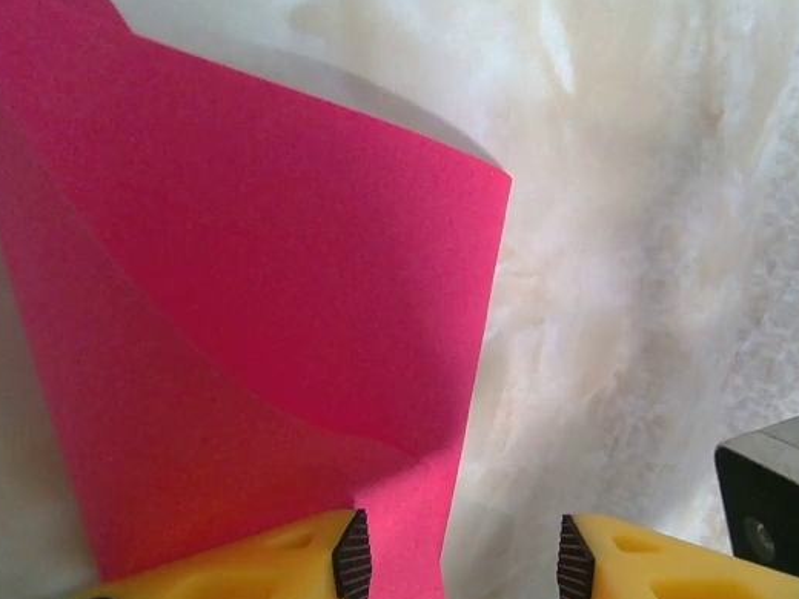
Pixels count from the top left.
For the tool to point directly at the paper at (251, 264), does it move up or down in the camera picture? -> up
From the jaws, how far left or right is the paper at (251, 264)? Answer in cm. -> 2.5 centimeters to the left
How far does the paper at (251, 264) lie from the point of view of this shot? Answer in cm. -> 7.1 centimeters
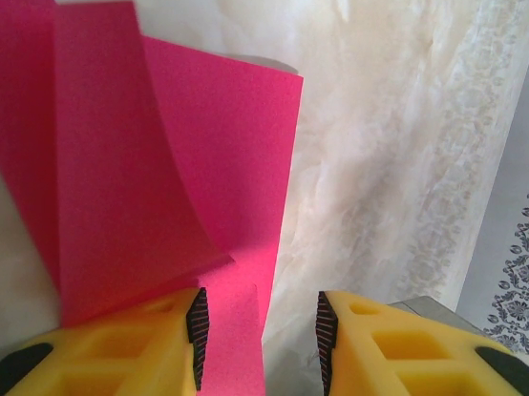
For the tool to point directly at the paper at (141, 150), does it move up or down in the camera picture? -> up
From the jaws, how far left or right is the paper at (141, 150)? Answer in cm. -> 2.3 centimeters to the left
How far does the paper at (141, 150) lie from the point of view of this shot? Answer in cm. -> 7.2 centimeters
